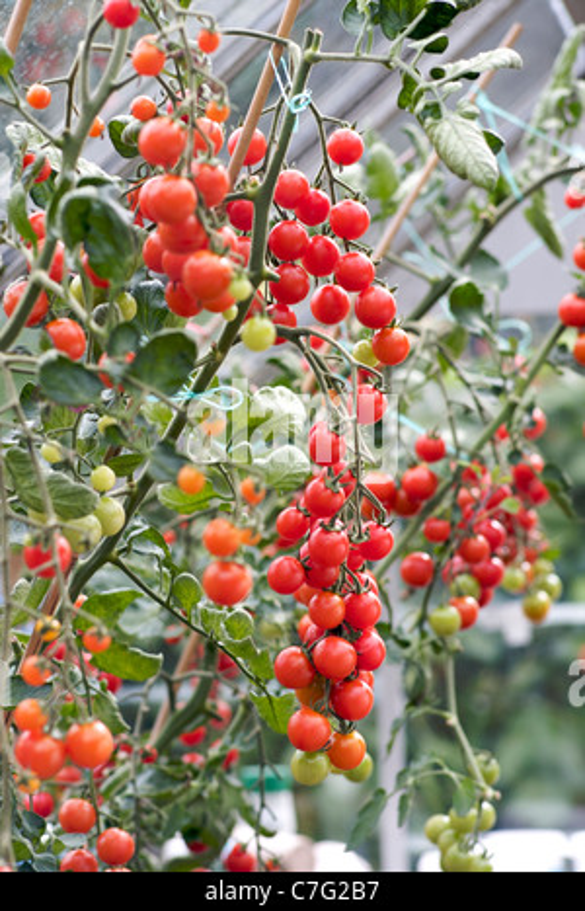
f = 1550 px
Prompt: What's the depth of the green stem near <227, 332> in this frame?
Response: 36.9 in

